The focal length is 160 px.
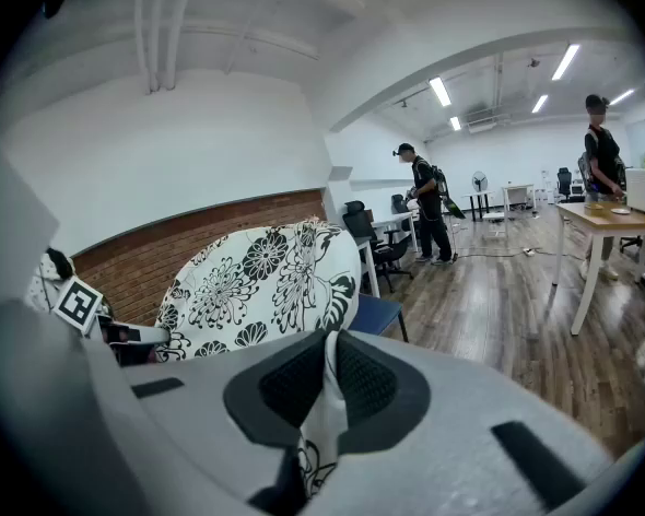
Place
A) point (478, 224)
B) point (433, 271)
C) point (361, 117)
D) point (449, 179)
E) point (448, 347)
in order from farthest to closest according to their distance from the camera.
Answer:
point (449, 179) → point (478, 224) → point (361, 117) → point (433, 271) → point (448, 347)

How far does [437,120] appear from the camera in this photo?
3055 mm

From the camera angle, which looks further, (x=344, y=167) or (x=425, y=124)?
(x=425, y=124)

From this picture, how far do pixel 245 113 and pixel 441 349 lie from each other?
108.99 inches

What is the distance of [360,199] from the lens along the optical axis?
2495 millimetres

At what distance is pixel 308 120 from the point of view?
1.78 metres

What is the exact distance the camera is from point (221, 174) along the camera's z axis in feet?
4.19

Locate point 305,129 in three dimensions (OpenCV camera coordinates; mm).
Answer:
(-231, -1627, 1761)

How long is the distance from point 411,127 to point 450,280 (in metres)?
4.43

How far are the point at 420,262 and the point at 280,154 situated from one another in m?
2.35

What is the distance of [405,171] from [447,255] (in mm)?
2498

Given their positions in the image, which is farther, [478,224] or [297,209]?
[478,224]

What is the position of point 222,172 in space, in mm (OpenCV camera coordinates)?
(-924, -773, 1279)

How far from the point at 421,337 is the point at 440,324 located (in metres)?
0.21

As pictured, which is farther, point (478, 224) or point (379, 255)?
point (478, 224)

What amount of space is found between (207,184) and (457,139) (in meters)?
6.17

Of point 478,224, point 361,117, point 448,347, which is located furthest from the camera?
point 478,224

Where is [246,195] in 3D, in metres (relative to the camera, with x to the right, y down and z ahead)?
(-0.725, -0.589, 1.432)

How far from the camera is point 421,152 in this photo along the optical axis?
413.4 cm

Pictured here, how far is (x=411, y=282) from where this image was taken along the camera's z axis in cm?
182.5

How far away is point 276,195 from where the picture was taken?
5.493 ft

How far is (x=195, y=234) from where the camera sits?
127.4cm

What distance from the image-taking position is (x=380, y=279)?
7.005ft
